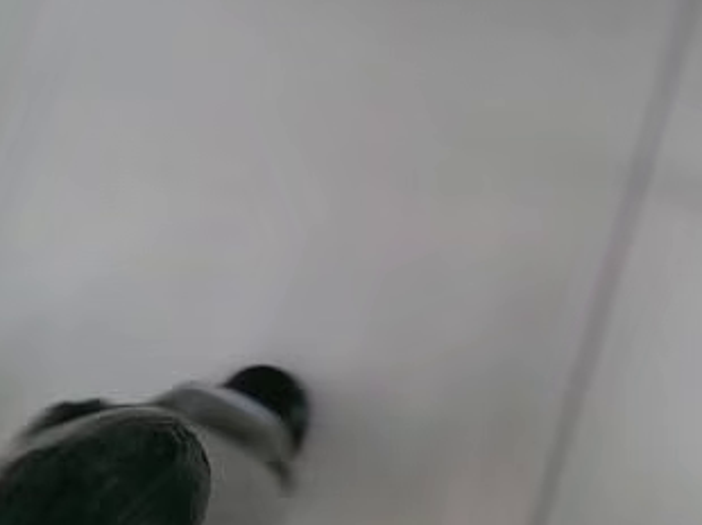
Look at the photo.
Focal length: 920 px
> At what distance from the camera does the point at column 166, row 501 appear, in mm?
88 mm
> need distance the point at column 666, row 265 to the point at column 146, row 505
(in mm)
582 mm
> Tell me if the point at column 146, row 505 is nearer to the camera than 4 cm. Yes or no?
no
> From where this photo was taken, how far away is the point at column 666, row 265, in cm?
61.6 cm
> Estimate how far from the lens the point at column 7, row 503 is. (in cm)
7.4 cm
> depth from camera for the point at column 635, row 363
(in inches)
23.9 in
